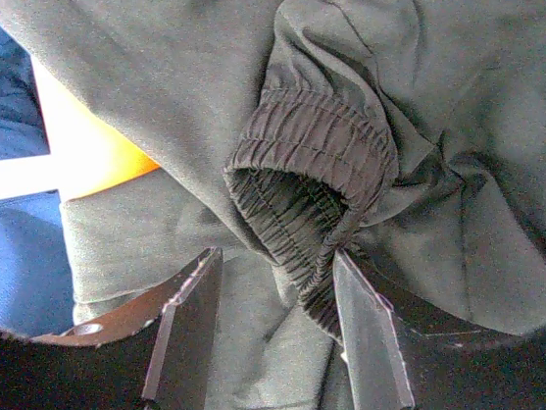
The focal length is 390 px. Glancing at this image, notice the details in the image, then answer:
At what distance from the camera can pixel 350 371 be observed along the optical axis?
12.1cm

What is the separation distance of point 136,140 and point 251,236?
62mm

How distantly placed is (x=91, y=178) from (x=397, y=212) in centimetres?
13.2

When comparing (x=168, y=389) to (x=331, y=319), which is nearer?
(x=168, y=389)

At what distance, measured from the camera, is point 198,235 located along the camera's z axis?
0.567ft

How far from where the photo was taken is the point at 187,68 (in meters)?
0.150

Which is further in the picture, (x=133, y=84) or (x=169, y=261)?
(x=169, y=261)

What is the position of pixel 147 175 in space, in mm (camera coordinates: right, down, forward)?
(-52, -12, 162)

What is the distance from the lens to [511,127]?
130 mm

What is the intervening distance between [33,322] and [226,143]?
0.269 metres

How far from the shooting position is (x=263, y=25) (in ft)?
0.503

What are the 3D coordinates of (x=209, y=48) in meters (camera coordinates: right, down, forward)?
(-0.025, -0.061, 0.150)

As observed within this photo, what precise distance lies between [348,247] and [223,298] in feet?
0.252

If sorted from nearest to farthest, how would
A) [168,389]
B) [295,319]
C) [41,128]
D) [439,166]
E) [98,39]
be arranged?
1. [168,389]
2. [98,39]
3. [439,166]
4. [295,319]
5. [41,128]

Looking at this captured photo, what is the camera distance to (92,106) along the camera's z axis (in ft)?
0.470

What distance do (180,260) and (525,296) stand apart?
13.4cm

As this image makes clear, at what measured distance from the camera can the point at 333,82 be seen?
0.139 metres

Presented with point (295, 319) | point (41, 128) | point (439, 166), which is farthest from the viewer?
point (41, 128)

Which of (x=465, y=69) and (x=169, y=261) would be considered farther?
(x=169, y=261)

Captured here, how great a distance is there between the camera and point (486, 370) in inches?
1.80

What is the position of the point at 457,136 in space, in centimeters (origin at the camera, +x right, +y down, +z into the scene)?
(7.4, -2.7, 15.2)

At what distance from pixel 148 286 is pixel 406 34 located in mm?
141

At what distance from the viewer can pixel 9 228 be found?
0.326 m
